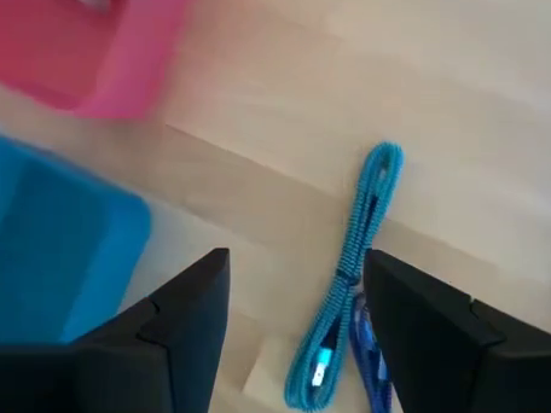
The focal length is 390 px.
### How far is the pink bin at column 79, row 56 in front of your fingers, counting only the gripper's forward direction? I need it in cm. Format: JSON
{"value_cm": 20.0}

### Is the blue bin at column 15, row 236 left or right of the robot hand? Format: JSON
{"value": "left"}

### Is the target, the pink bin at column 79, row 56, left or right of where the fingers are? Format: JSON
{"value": "left"}

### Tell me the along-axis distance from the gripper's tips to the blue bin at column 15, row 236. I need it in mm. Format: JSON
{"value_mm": 162}

